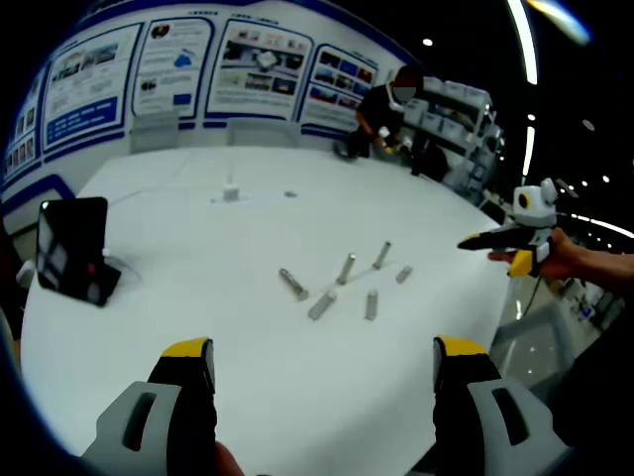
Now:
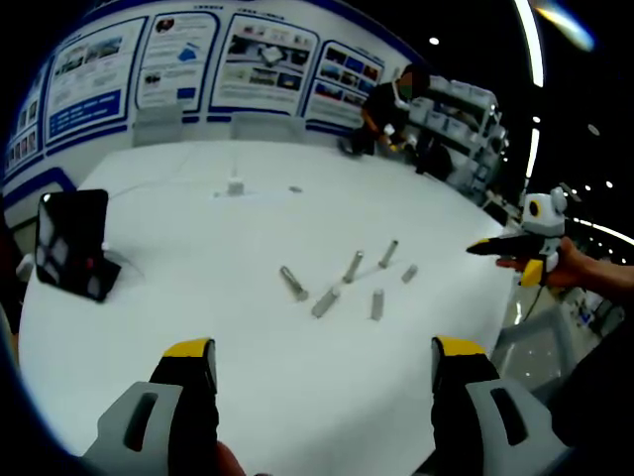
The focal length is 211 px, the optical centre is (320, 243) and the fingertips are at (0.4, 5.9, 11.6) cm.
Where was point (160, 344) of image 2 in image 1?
[159, 346]
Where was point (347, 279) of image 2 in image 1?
[341, 281]
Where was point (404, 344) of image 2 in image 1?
[403, 344]
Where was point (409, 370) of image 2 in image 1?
[408, 370]
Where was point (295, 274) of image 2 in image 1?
[294, 275]
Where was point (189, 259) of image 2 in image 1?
[187, 263]
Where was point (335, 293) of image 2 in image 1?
[331, 295]
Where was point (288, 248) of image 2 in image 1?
[284, 250]
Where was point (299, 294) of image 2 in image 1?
[300, 293]
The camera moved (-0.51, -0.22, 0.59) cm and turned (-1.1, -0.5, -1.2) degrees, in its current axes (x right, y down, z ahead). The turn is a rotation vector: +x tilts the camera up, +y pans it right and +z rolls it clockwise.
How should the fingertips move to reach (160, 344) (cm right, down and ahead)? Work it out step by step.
Same point in image 1: (159, 346)
Lens distortion: too large to triangulate
Depth by eye ≈ 16.3 cm
Right of the camera ≈ -17.7 cm
Down from the camera ≈ 11.3 cm
Offset = (right, down, depth) - fingertips = (-17.7, 11.3, 16.3) - (0.4, 5.9, 11.6) = (-18.1, 5.4, 4.7) cm
Would the fingertips close on that exact spot? no
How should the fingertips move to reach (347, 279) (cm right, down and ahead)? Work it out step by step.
Same point in image 1: (341, 281)
Lens distortion: small
Without the rotation = (341, 281) rotated by (1.1, 0.5, 1.2) degrees = (342, 277)
Shift in x = 342 - 347 = -5 px, too small to triangulate
Depth by eye ≈ 32.3 cm
Right of the camera = (x - centre x) · depth / focal length = (347 - 320) · 32.3 / 211 = 4.1 cm
Down from the camera = (y - centre y) · depth / focal length = (279 - 243) · 32.3 / 211 = 5.5 cm
Offset = (right, down, depth) - fingertips = (4.1, 5.5, 32.3) - (0.4, 5.9, 11.6) = (3.7, -0.4, 20.7) cm
Would the fingertips close on that exact spot? no
